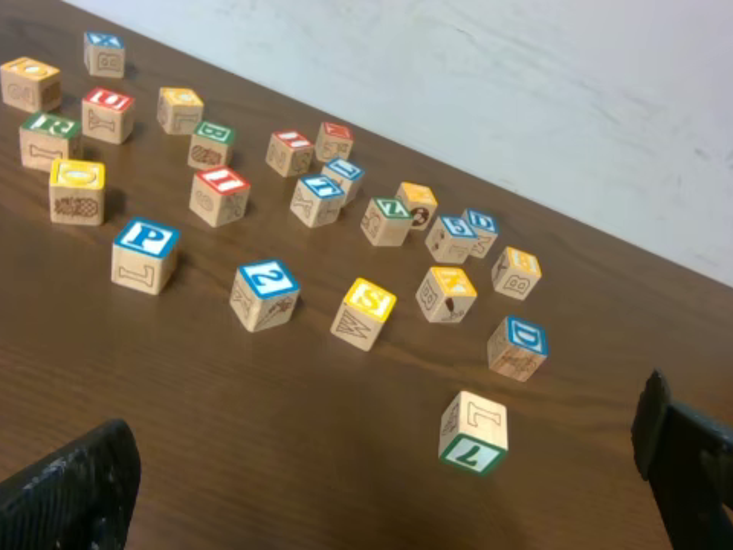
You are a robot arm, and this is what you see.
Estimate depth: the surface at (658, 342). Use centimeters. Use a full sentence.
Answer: Relative to the camera, the surface at (658, 342) sits at a depth of 47.1 centimeters.
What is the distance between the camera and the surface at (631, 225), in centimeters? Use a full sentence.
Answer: The surface at (631, 225) lies at roughly 60.9 centimeters from the camera.
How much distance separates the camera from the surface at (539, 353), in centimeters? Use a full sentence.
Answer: From where the picture was taken, the surface at (539, 353) is about 34.4 centimeters away.
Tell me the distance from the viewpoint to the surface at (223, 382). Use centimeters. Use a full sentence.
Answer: The surface at (223, 382) has a depth from the camera of 27.8 centimeters.
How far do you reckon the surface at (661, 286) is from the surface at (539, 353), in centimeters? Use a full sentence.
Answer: The real-world distance between the surface at (661, 286) and the surface at (539, 353) is approximately 31.8 centimeters.
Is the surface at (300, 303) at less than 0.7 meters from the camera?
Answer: yes
